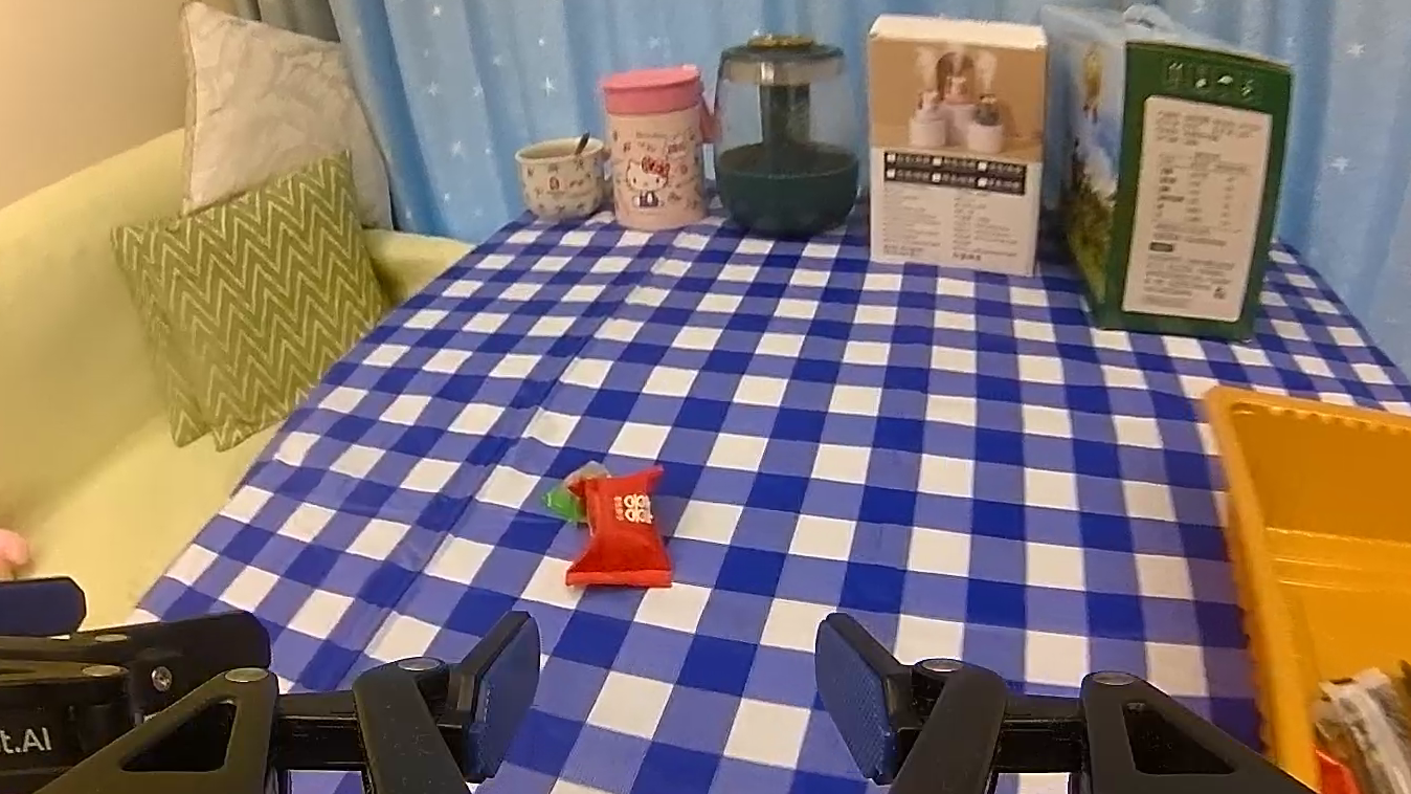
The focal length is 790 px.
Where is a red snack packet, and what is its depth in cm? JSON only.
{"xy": [624, 551], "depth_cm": 34.7}
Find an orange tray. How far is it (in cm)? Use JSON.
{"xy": [1339, 566], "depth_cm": 28.5}
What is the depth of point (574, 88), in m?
1.017
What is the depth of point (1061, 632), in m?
0.296
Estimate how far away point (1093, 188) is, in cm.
46.9
